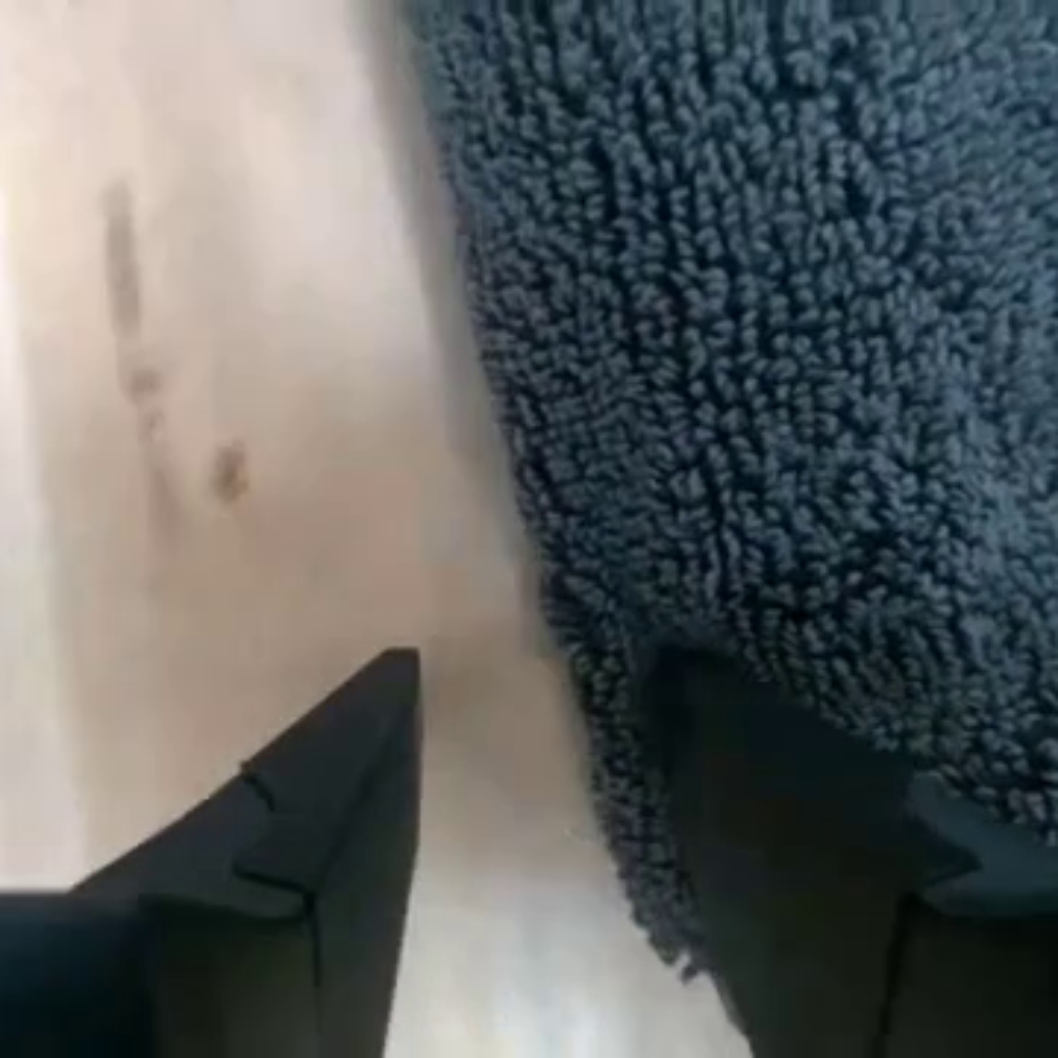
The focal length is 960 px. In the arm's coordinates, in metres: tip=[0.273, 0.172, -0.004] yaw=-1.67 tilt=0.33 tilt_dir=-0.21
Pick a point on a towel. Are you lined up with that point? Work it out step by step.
Towel: at (941, 277)
Where the gripper would land: (548, 686)
Gap right in the image ≈ 0.044 m
Gap up in the image ≈ 0.048 m
Image right, in the arm's axes = (cos(yaw), sin(yaw)) = (cos(-1.67), sin(-1.67)) = (-0.099, -0.995)
Image up, in the arm's axes = (-sin(yaw), cos(yaw)) = (0.995, -0.099)
Move = gap right * image right + gap up * image up = 0.044 * (-0.099, -0.995) + 0.048 * (0.995, -0.099) = (0.043, -0.049) m
Goal = tip + move = (0.273, 0.172) + (0.043, -0.049) = (0.316, 0.123) m
Length of the move = sqrt(0.043^2 + (-0.049)^2) = 0.065 m
Lined up (within 0.02 m)? 0.065 >= 0.02, so no
